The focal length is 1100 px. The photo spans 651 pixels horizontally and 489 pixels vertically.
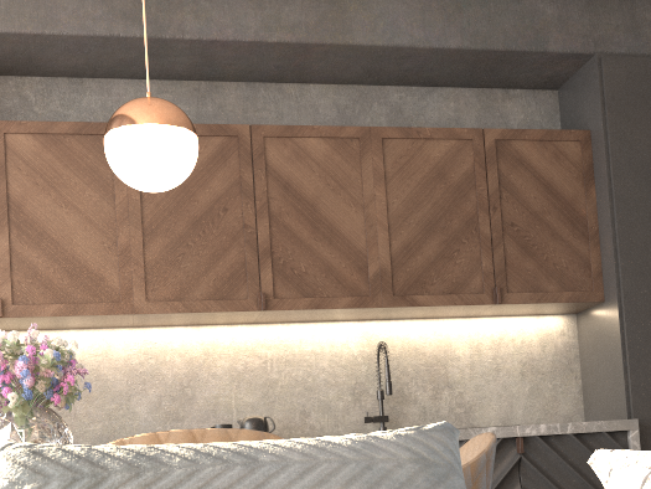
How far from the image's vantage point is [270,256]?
5.09m

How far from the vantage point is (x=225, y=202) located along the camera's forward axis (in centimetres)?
511

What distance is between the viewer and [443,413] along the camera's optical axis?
5.42 m

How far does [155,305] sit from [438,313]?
1.38 m

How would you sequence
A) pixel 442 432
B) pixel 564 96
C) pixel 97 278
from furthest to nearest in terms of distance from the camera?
1. pixel 564 96
2. pixel 97 278
3. pixel 442 432

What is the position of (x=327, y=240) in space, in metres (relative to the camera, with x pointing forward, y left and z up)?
(5.16, -0.01, 0.02)

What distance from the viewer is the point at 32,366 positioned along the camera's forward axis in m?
2.65

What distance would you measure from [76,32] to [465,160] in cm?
185

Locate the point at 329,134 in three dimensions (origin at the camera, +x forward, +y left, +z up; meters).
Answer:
(5.27, -0.02, 0.50)

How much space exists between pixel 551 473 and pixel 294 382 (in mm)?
1318

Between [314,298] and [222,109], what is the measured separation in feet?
3.66

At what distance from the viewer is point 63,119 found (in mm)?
5415

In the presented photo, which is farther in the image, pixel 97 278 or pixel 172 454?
pixel 97 278

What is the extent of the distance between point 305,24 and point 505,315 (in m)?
1.72

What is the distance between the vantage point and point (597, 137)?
17.9 ft

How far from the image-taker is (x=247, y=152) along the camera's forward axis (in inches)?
204

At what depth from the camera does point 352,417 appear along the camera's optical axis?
533 cm

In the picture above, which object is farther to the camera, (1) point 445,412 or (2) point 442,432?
(1) point 445,412

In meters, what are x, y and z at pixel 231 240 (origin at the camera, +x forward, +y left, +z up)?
(5.08, 0.43, 0.01)

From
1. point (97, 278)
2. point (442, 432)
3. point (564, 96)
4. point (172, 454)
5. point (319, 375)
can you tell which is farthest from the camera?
point (564, 96)

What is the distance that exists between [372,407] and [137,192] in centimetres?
151

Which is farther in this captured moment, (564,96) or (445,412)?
(564,96)

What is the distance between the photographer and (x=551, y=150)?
548 cm
